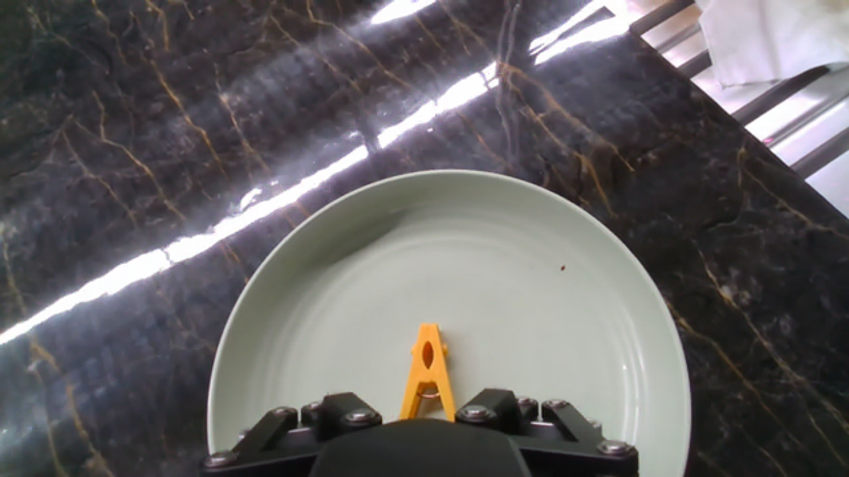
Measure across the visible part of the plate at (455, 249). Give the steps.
Physical size ≈ 19.0 cm
Opposite edges: (236, 304), (676, 330)
Size in the image = sqrt((676 - 236)^2 + (330 - 304)^2) = 441 px
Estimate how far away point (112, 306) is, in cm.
31.5
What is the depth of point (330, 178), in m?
0.331
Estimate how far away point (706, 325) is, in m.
0.272
